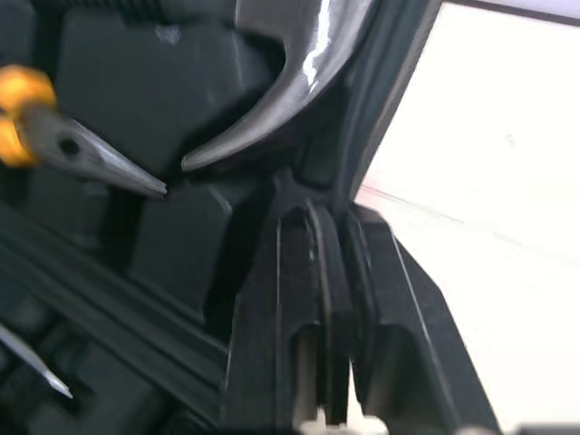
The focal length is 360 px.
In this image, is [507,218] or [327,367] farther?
[507,218]

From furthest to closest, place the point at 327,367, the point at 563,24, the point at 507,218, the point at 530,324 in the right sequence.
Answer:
the point at 563,24
the point at 507,218
the point at 530,324
the point at 327,367

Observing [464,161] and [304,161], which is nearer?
[304,161]

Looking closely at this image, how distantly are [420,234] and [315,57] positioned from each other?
140 millimetres

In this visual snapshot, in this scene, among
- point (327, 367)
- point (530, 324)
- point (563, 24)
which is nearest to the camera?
point (327, 367)

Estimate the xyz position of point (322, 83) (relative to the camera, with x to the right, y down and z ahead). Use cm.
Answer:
(0.8, -3.1, 8.2)

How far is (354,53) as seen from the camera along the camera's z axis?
0.265ft

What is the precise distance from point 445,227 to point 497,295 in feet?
0.146

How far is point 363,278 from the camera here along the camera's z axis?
0.064 meters

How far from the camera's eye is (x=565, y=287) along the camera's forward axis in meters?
0.172

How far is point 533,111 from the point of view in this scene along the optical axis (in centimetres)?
25.9

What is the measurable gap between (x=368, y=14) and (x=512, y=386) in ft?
0.503

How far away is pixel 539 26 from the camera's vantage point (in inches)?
10.82

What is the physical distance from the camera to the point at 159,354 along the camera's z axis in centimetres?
10.7

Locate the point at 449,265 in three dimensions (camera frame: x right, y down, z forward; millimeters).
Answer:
(83, 26, 183)

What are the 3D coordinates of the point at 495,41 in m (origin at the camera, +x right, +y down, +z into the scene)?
(0.172, -0.146, 0.293)

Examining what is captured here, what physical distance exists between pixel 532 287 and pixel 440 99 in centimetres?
16.0

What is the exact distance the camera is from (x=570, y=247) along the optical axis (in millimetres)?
186

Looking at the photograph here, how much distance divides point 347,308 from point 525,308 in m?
0.150

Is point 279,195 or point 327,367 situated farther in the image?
point 279,195

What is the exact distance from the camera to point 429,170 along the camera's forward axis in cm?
22.6

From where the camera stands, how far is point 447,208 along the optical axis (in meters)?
0.206

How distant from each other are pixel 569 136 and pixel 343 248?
254 mm
